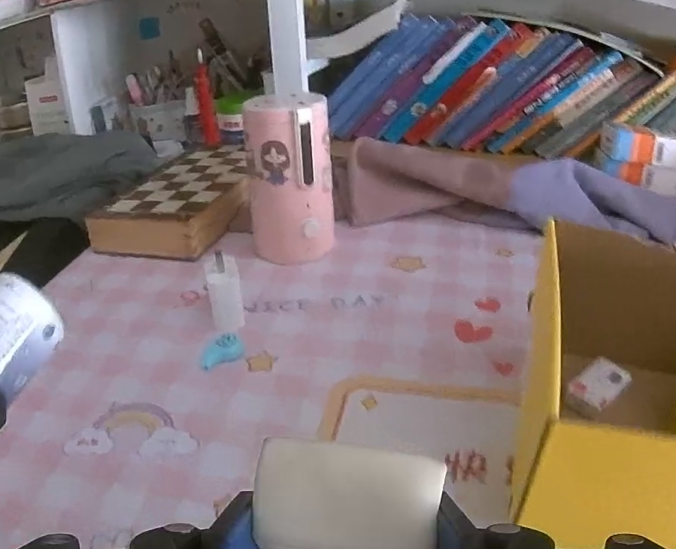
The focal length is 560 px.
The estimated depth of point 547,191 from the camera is 24.3 inches.
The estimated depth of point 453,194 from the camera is 25.7 inches.
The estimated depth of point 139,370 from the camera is 17.2 inches.
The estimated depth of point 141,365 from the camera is 17.4 inches.
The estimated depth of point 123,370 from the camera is 17.2 inches.
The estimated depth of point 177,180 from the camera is 26.8 inches.
